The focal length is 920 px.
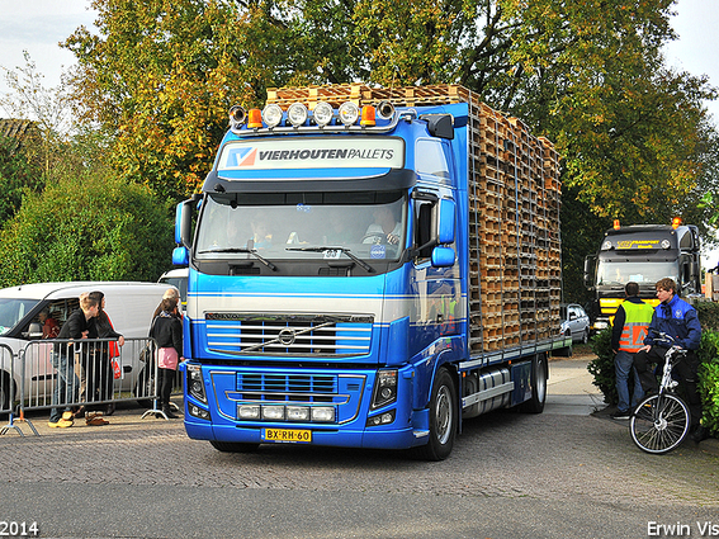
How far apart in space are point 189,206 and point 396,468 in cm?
349

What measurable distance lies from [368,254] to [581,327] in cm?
2630

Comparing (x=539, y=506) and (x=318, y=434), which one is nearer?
(x=539, y=506)

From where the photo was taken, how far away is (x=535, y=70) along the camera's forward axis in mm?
26983

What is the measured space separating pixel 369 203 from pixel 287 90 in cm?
294

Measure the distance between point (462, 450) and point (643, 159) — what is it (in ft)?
66.8

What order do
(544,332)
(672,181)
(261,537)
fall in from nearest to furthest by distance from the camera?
(261,537) < (544,332) < (672,181)

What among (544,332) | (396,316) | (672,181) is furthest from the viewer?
(672,181)

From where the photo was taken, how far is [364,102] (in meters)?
10.2

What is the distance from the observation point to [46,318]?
551 inches

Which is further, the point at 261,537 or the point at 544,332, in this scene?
the point at 544,332

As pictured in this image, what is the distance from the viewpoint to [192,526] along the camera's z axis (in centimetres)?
670

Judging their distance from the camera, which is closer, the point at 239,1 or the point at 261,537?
the point at 261,537

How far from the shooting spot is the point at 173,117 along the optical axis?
24169mm

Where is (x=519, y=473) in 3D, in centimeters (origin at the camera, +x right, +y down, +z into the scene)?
(157, 201, 908)

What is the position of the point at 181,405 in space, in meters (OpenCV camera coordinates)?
(-2.94, 2.25, 15.23)

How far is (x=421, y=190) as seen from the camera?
367 inches

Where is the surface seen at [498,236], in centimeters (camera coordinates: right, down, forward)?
(179, -42, 1183)

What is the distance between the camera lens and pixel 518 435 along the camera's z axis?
39.3 ft

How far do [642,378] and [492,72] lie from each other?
1958cm

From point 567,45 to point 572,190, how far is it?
10863 millimetres

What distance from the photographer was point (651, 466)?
9640mm

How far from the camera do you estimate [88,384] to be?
12640 millimetres
